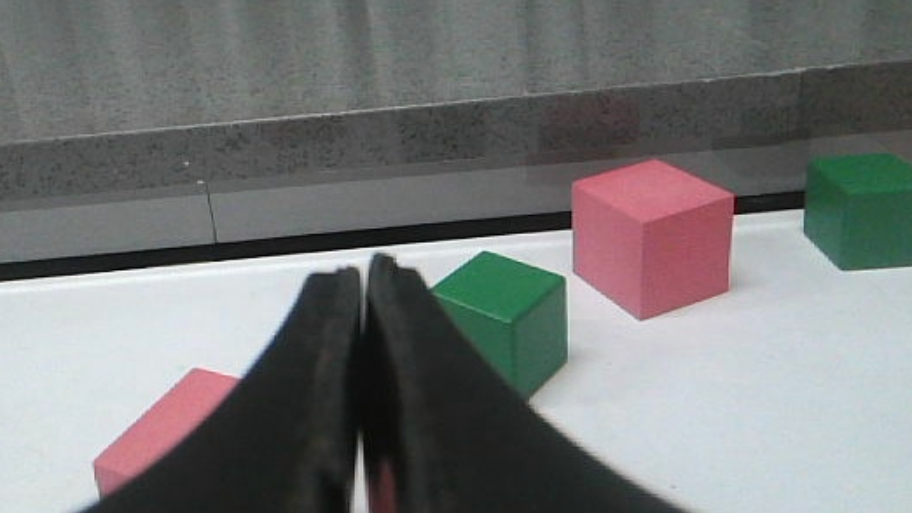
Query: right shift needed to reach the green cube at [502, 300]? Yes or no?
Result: yes
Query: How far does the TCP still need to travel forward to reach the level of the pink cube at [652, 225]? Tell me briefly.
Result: The pink cube at [652, 225] is 11.7 inches ahead.
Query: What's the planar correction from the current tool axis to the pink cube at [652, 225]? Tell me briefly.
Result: You'd move 6.1 inches to the right and 5.1 inches down.
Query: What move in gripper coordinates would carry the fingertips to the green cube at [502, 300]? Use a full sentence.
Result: It's 2.7 inches to the right, 5.6 inches down and 9.8 inches forward.
